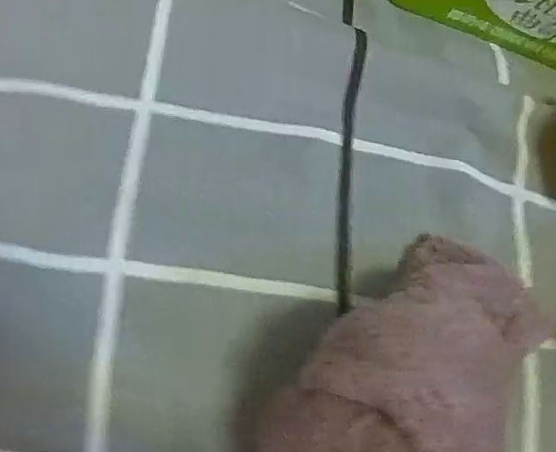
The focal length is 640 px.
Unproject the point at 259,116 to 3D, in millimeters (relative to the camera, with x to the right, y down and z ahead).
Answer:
(-7, -37, 215)

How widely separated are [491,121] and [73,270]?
0.163m

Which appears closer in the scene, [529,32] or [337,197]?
[337,197]

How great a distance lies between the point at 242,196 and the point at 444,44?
0.378ft

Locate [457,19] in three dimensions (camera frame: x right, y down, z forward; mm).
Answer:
(73, -90, 255)

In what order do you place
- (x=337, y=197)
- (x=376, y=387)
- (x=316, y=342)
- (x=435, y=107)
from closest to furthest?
(x=376, y=387), (x=316, y=342), (x=337, y=197), (x=435, y=107)

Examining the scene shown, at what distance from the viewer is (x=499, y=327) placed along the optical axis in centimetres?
16.1

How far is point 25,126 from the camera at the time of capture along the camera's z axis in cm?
19.2

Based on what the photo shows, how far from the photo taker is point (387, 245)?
8.21 inches

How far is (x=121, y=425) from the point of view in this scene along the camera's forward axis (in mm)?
165

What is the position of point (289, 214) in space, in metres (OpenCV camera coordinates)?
(0.004, -0.004, 0.204)

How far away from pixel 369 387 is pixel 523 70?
18.2 cm

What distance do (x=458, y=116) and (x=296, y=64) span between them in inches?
2.53

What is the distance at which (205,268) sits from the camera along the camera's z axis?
190mm

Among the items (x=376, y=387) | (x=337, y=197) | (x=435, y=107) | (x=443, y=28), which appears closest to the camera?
(x=376, y=387)

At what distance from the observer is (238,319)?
7.33 inches

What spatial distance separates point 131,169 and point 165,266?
0.110 ft

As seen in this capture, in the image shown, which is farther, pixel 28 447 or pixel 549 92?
pixel 549 92

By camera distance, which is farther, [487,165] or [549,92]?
[549,92]

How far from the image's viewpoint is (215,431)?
171 millimetres

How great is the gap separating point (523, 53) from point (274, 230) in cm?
14.8

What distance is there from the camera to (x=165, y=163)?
0.657 ft

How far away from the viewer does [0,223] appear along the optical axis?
178 mm
